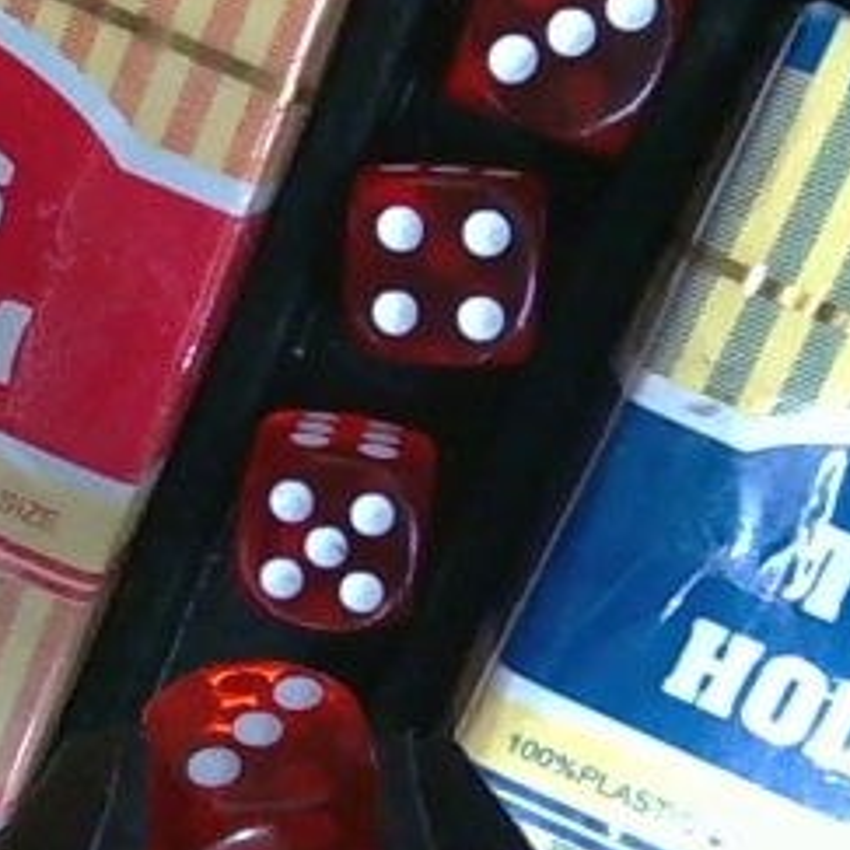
### In this photo, which way must the small red die located at [260, 750] travel vertically to reach the translucent red die located at [337, 487]: up or down? Return JSON.
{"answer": "up"}

### Would the small red die located at [260, 750] need to be nudged right or left to be horizontally centred in the image? Return JSON.
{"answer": "right"}

### Estimate the width of the translucent red die located at [337, 487]: is it above 4 centimetres? Return JSON.
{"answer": false}

